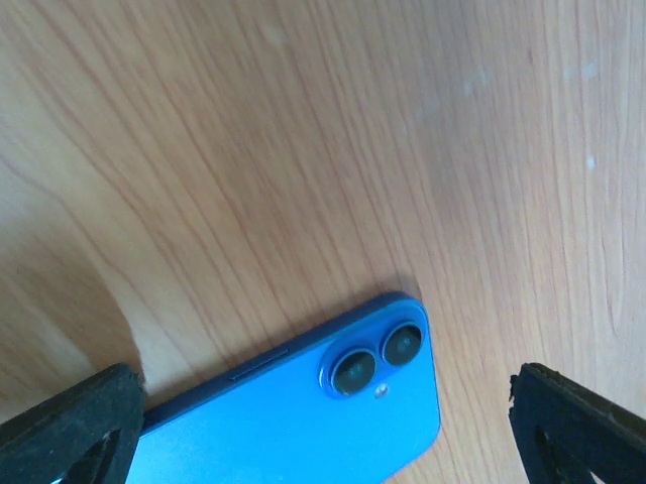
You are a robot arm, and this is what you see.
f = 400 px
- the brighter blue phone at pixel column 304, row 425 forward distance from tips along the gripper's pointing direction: 11 millimetres
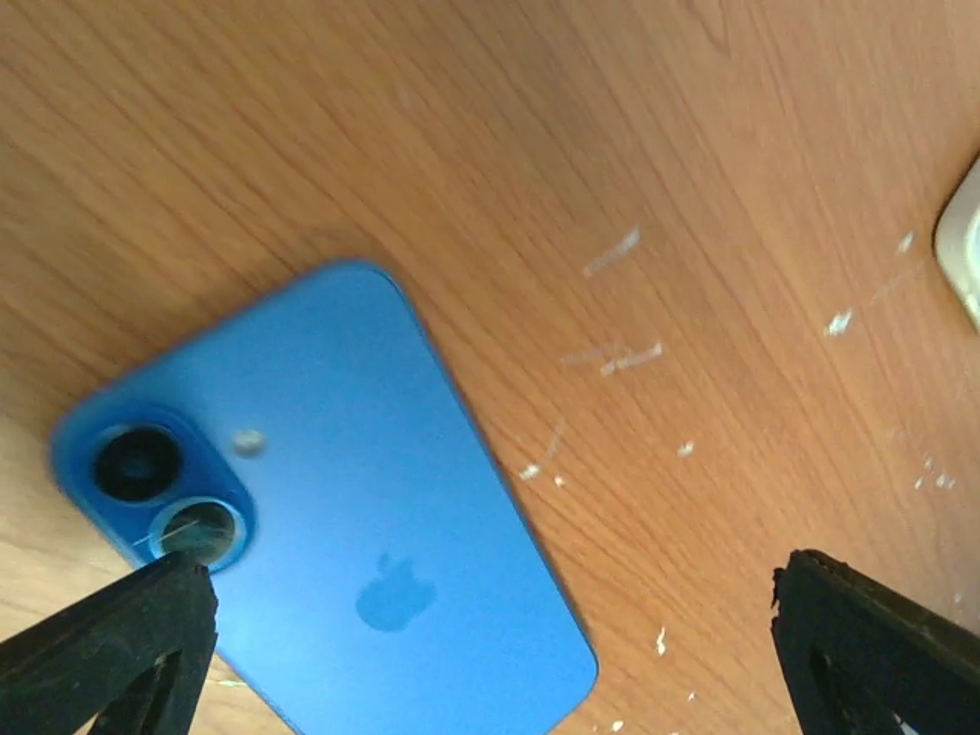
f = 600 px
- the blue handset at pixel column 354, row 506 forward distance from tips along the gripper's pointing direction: 32 millimetres
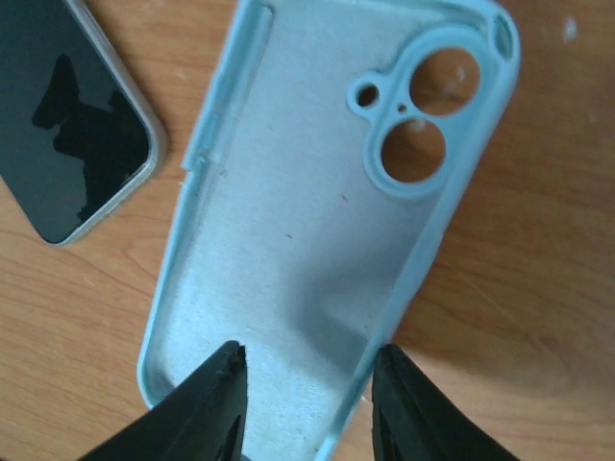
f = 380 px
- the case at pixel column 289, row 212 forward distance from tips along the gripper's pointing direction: 34 millimetres
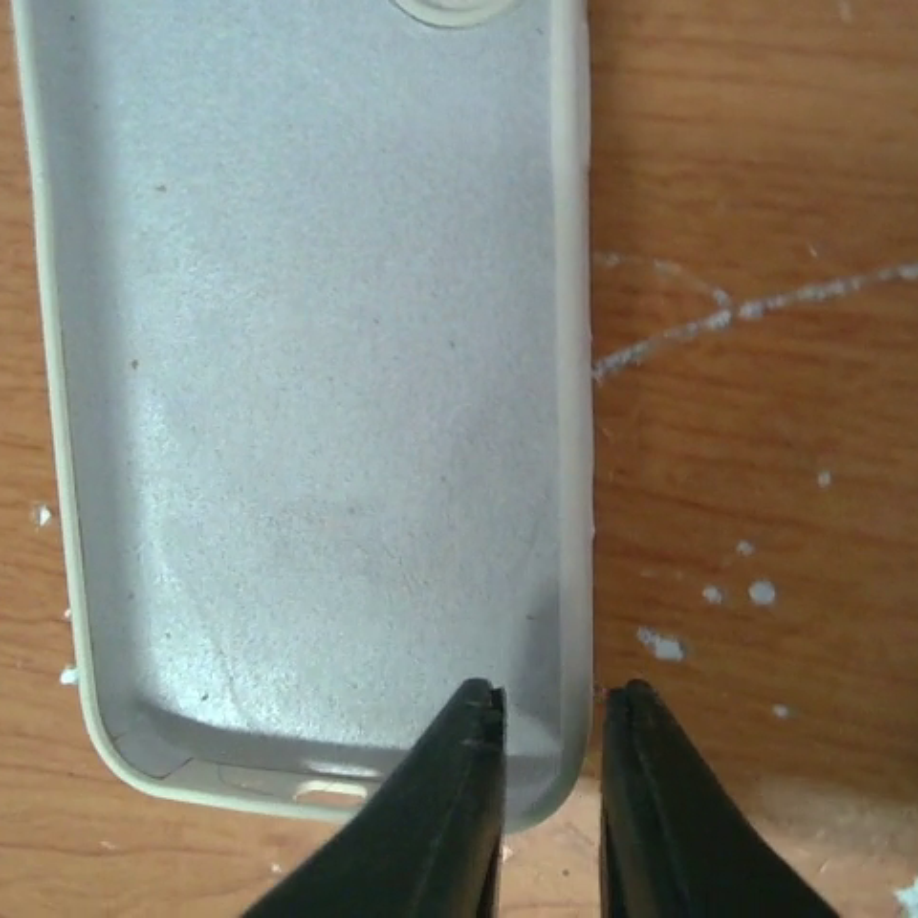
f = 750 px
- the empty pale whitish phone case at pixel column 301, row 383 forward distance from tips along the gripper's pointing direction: 28 millimetres
